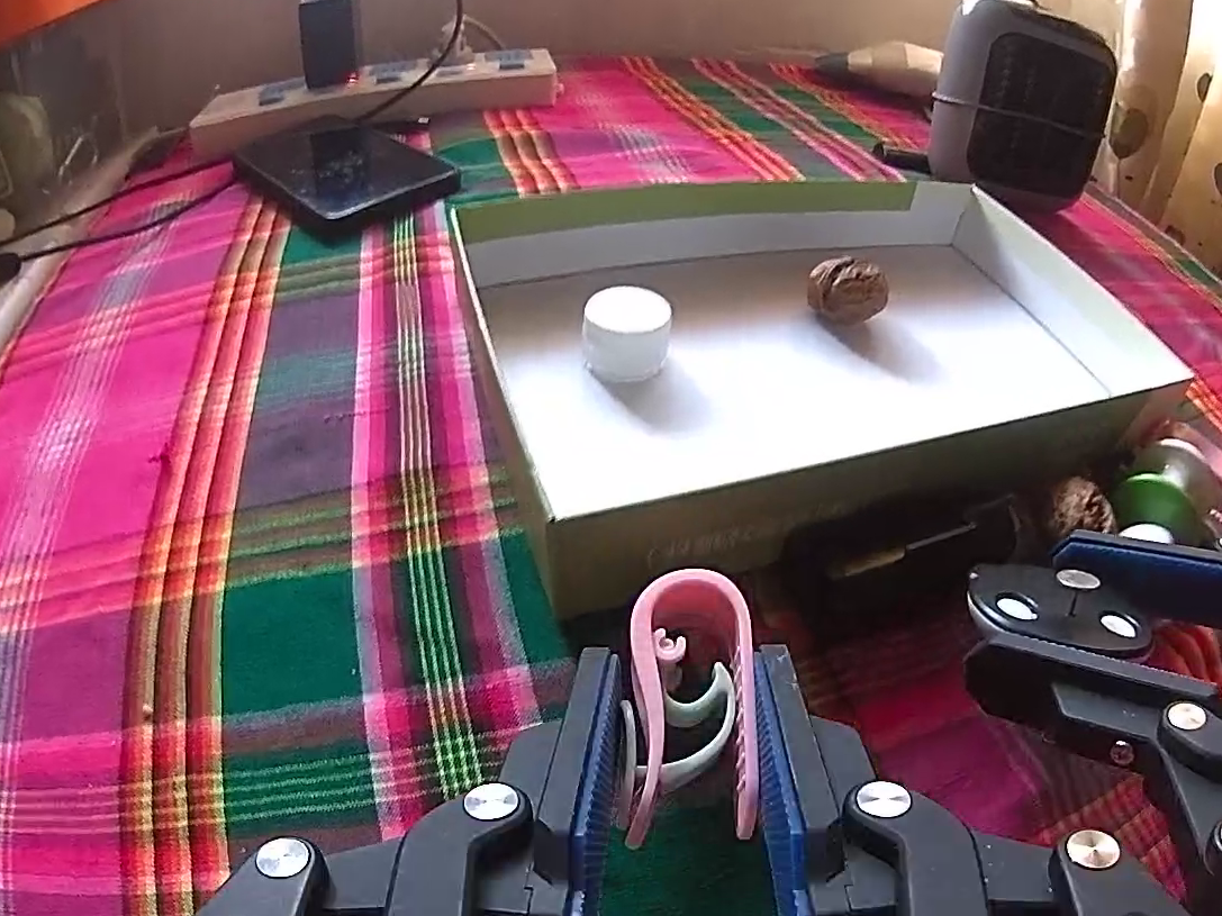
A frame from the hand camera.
Question: To tow the walnut seen at <848, 289> toward the nearer side edge of the picture, do you pull it left?
Answer: no

Question: With sorted(objs, key=lambda o: -o.x), would the walnut seen at <848, 289> appear before or after a detection at the image's centre column?
Answer: before

Question: If a level laser beam moves downward across the image from its top, which of the pink clip seen at <691, 599> or the white cap seen at <623, 319> does it cross first?
Answer: the white cap

